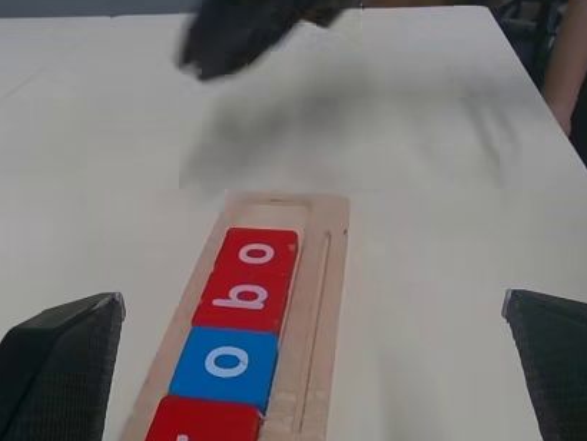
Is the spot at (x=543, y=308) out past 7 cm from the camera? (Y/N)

Y.

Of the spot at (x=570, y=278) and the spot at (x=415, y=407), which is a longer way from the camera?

The spot at (x=570, y=278).

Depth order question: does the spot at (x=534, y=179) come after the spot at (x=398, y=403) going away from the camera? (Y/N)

Y.

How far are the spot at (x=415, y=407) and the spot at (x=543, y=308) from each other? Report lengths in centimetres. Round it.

About 9 cm.

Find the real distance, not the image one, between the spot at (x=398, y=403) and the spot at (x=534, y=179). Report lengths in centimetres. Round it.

About 16 cm.

